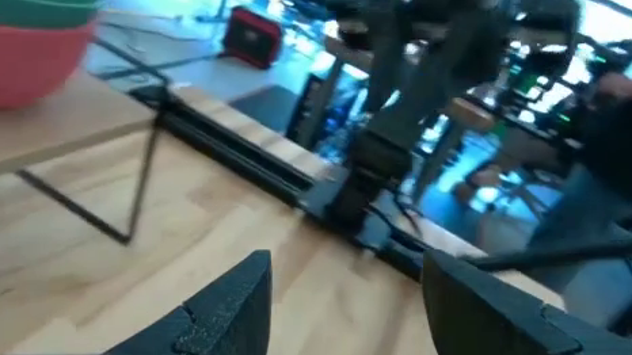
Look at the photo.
Work out how far the surface at (147,243) is from the camera's viewpoint. In centimetres, please.
Answer: 46.1cm.
Determine the distance from the surface at (430,3) to the surface at (147,243). In centimetres, please.
Answer: 35.6cm.
farther from camera: the surface at (498,91) or the surface at (48,42)?
Answer: The surface at (498,91).
What's the 3D distance the surface at (301,325) to the surface at (501,232) in centimetres?
Answer: 295.0cm.
